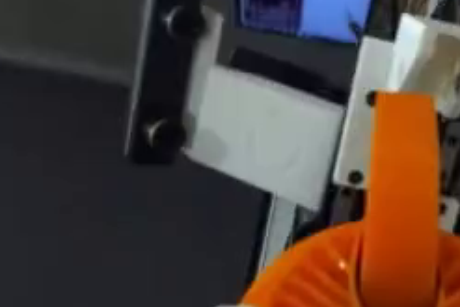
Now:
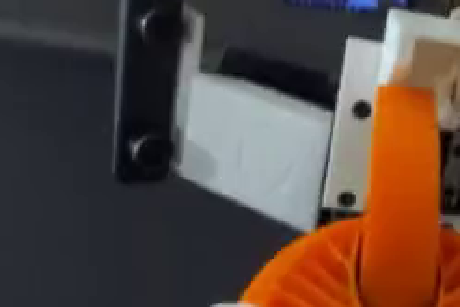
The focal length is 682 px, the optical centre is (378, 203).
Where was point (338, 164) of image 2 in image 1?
[349, 147]
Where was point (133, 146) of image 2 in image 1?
[149, 129]
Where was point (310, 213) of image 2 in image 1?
[316, 193]
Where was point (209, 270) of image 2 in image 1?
[144, 293]
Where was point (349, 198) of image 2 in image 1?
[357, 176]
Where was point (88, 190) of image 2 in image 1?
[18, 208]
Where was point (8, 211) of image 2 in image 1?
out of view
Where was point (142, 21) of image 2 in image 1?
[167, 17]
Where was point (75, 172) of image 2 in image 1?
[4, 189]
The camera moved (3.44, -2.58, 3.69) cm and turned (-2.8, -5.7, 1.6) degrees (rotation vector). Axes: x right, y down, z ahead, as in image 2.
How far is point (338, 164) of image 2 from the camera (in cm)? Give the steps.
Same point in image 1: (349, 147)
Lens distortion: small
Corrected for the turn = (349, 147) rotated by (2.8, 5.7, -1.6) degrees = (415, 113)
Parallax in x = 415 - 338 = 77 px
Pixels from centre = 415 - 378 = 37 px
Depth = (focal length * move right - pixels from centre * move ahead) / parallax = (682 * 3.44 - 37 * 3.69) / 77 = (2346.08 - 136.53) / 77 = 2209.55 / 77 = 28.7 cm
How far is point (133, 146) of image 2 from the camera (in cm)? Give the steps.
Same point in image 1: (149, 129)
Lens distortion: small
Corrected for the turn = (149, 129) rotated by (2.8, 5.7, -1.6) degrees = (219, 103)
Parallax in x = 219 - 133 = 86 px
Pixels from centre = 219 - 378 = -159 px
Depth = (focal length * move right - pixels from centre * move ahead) / parallax = (682 * 3.44 - (-159) * 3.69) / 86 = (2346.08 - (-586.71)) / 86 = 2932.79 / 86 = 34.1 cm
